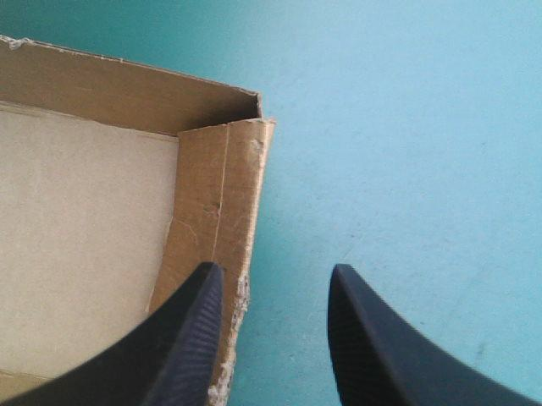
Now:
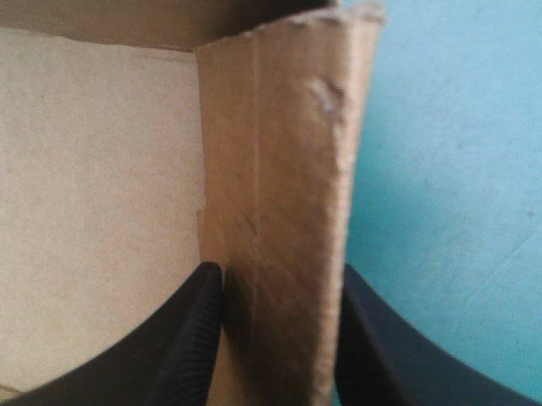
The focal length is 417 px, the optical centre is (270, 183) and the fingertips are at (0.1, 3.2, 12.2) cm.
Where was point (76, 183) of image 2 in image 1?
[86, 211]
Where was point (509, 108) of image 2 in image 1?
[342, 179]
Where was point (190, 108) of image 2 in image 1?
[170, 168]
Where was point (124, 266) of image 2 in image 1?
[111, 269]
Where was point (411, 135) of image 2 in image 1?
[293, 191]
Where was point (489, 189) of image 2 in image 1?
[332, 221]
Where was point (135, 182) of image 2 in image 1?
[127, 211]
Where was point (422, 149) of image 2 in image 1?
[298, 199]
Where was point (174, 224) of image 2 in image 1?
[150, 239]
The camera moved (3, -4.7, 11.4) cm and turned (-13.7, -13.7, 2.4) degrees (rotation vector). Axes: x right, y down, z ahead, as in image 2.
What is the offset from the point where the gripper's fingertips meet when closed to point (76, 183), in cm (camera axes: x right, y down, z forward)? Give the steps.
Match in image 1: (86, 211)
Lens distortion: small
With the camera's turn undone = (86, 211) rotated by (13.7, 13.7, -2.4) degrees = (194, 117)
Shift in x = 194 - 76 = 118 px
Pixels from centre = 194 - 270 = -76 px
Depth = (focal length * move right - pixels from centre * move ahead) / shift = (417 * 3 - (-76) * 11.4) / 118 = (1251 - (-866.4)) / 118 = 2117.4 / 118 = 17.9 cm
Right of the camera = (x - centre x) * depth / focal length = (76 - 270) * 17.9 / 417 = -8.3 cm
Down from the camera = (y - centre y) * depth / focal length = (183 - 183) * 17.9 / 417 = 0.0 cm
From the fingertips = (right, down, depth) - fingertips = (-8.3, 0.0, 17.9) - (0.1, 3.2, 12.2) = (-8.4, -3.2, 5.7) cm
Between the fingers? no
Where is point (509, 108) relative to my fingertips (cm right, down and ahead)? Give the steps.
Match in image 1: (342, 179)
Lens distortion: too large to triangulate
Estimated depth ~ 15.5 cm
Right of the camera = (x - centre x) * depth / focal length = (509 - 270) * 15.5 / 417 = 8.9 cm
Down from the camera = (y - centre y) * depth / focal length = (108 - 183) * 15.5 / 417 = -2.8 cm
From the fingertips = (right, down, depth) - fingertips = (8.9, -2.8, 15.5) - (0.1, 3.2, 12.2) = (8.8, -6.0, 3.3) cm
Between the fingers? no
